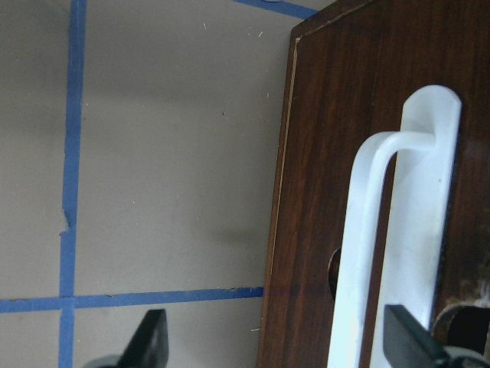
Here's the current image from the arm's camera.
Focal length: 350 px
Move the jaws to point at the handle at [424, 141]: how far each way? A rough figure will do.
Answer:
right by 62 millimetres and up by 78 millimetres
Where along the depth axis is the handle at [424, 141], counting from the camera? A rough figure will do.
Answer:
approx. 148 millimetres
